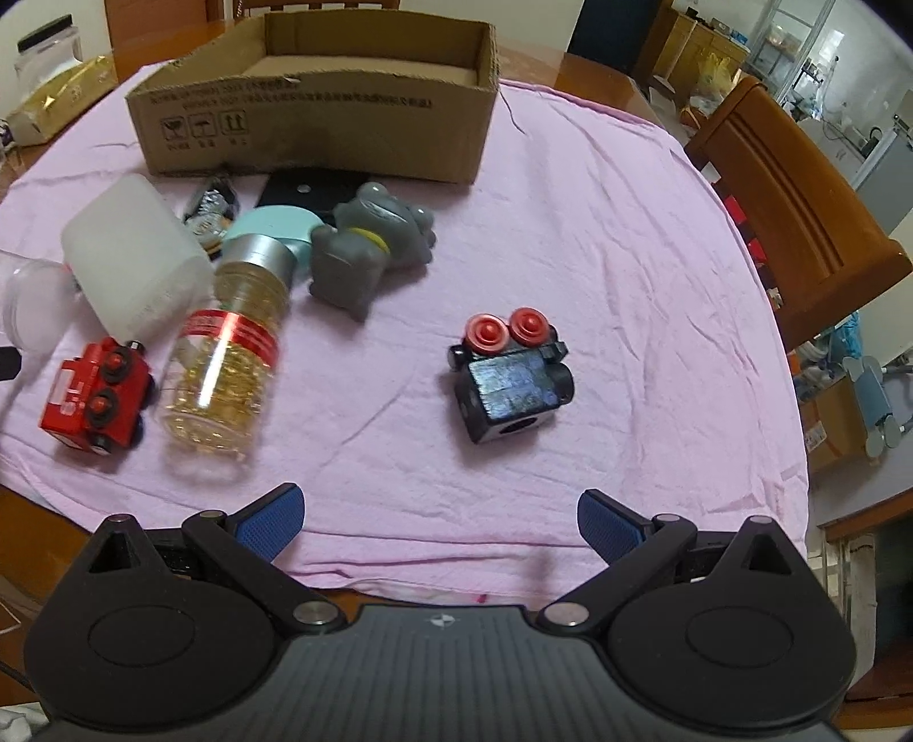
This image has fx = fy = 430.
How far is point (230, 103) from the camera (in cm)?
19.5
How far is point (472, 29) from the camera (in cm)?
32.2
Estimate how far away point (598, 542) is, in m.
0.117
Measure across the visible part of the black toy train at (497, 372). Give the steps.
Actual size ≈ 5.3 cm
Edge pixels: (454, 385), (567, 352)
Apparent size = sqrt((567 - 454)^2 + (385 - 352)^2) = 118 px
